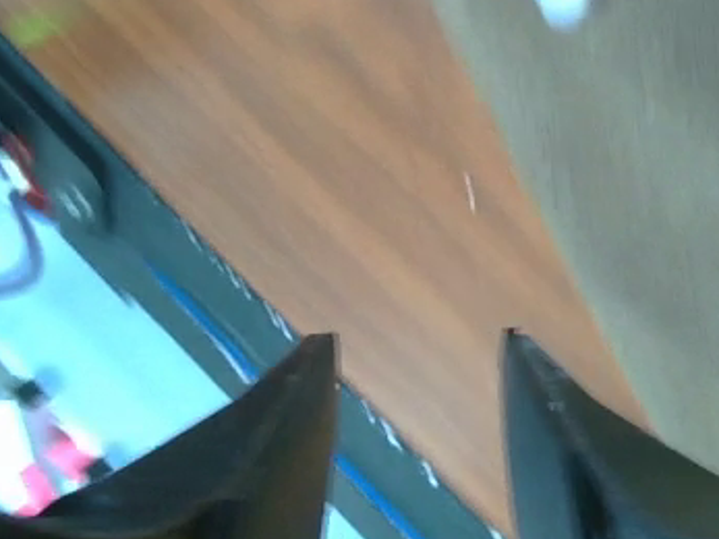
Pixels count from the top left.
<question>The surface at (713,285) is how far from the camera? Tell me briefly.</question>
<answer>18.9 cm, roughly.</answer>
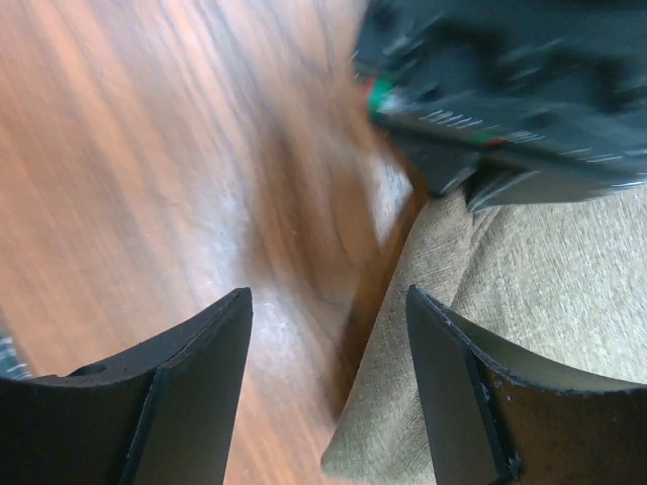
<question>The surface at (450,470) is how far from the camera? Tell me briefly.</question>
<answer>9.7 cm, roughly.</answer>
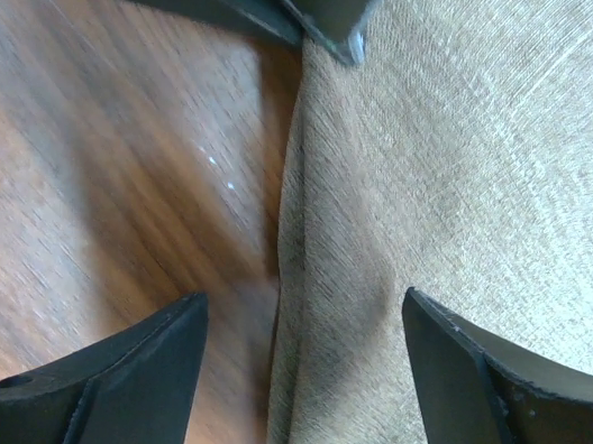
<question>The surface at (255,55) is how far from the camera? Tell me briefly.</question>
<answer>13.4 cm, roughly.</answer>
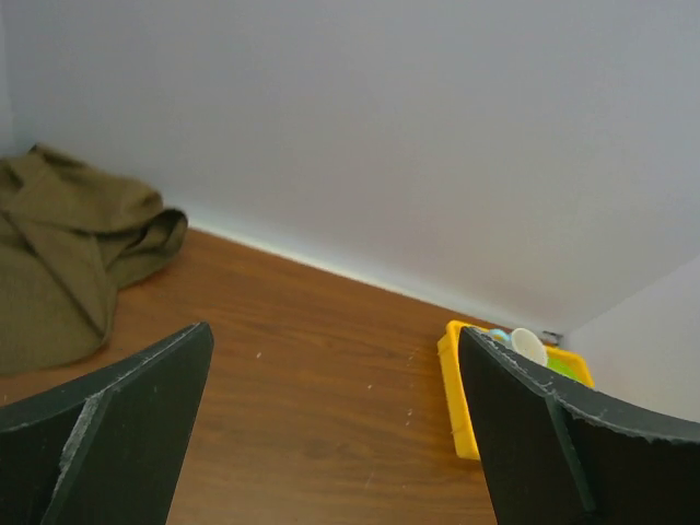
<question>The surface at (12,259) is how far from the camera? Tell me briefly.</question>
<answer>53.8 cm, roughly.</answer>
